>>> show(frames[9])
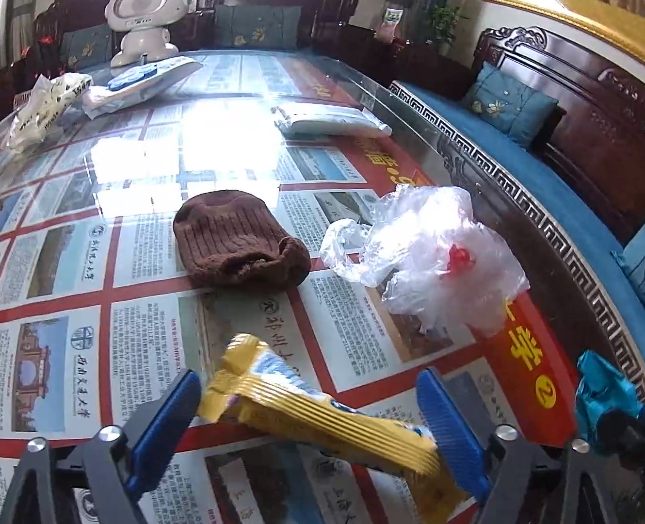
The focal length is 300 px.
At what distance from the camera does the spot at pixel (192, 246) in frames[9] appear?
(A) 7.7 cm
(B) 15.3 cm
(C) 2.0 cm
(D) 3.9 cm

B

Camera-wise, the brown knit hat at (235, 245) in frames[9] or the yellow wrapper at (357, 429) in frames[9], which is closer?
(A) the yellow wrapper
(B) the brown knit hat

A

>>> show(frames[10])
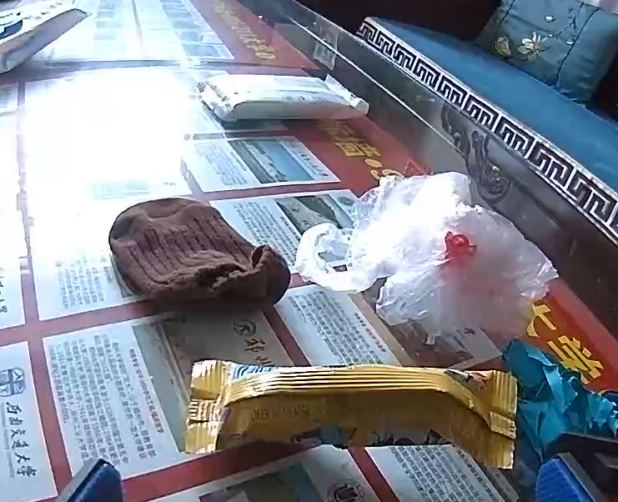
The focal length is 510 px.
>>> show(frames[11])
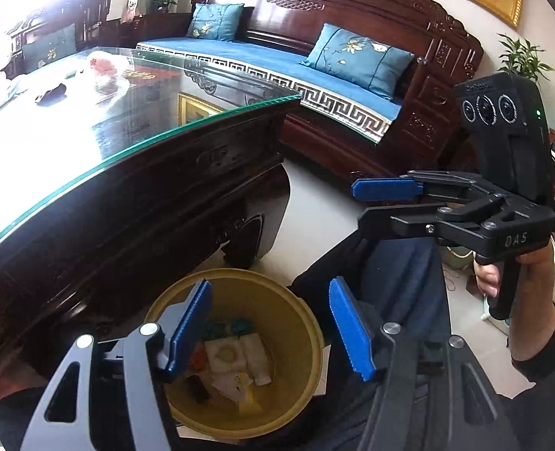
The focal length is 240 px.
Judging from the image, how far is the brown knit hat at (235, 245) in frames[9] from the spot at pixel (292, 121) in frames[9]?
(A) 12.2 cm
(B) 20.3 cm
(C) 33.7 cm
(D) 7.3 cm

B

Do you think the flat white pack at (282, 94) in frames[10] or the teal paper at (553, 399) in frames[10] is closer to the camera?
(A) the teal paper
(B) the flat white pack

A

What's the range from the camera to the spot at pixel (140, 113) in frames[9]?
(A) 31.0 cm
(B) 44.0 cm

A

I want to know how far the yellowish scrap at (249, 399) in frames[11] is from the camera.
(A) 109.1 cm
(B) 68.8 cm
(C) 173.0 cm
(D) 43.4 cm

D

